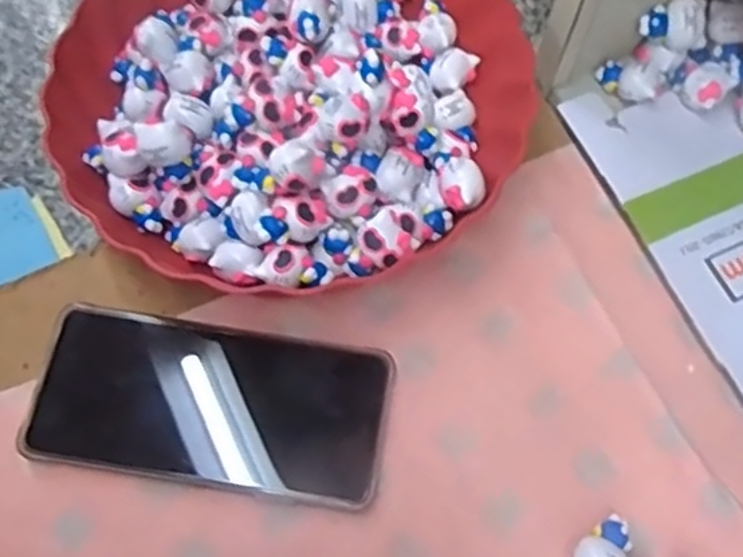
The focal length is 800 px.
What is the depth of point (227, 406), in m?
0.379
